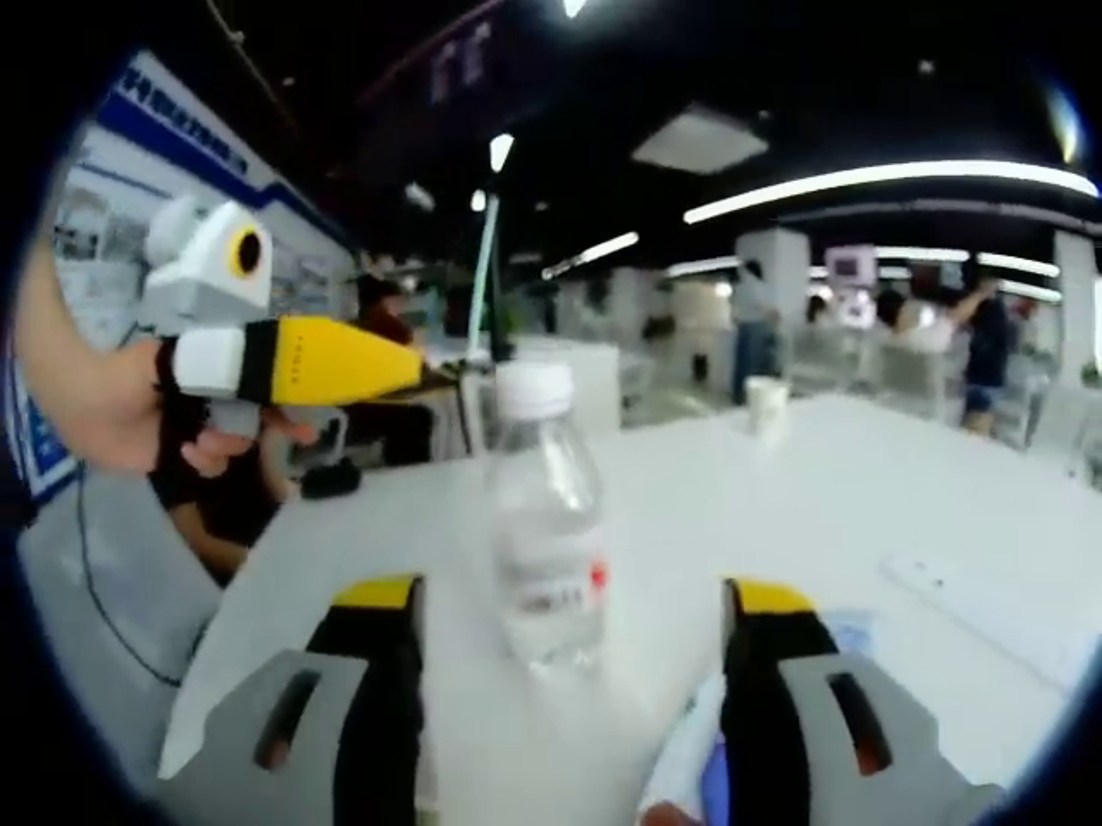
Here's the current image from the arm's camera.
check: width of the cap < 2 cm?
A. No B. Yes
A
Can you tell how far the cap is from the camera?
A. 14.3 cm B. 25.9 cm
A
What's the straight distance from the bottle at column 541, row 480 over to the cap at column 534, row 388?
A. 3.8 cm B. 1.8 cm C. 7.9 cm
A
